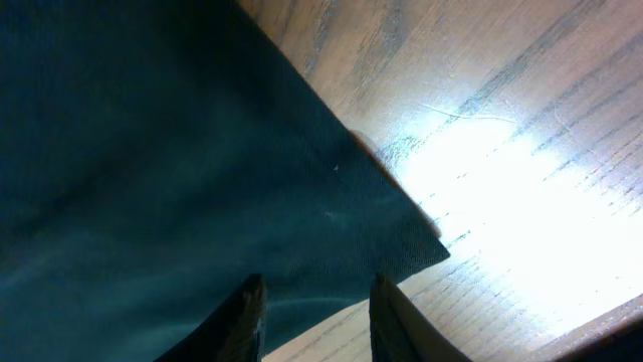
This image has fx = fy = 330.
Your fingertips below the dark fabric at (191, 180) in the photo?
yes
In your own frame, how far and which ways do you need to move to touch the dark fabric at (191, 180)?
left 5.9 cm, up 0.8 cm, forward 6.5 cm
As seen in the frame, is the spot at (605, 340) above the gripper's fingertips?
no
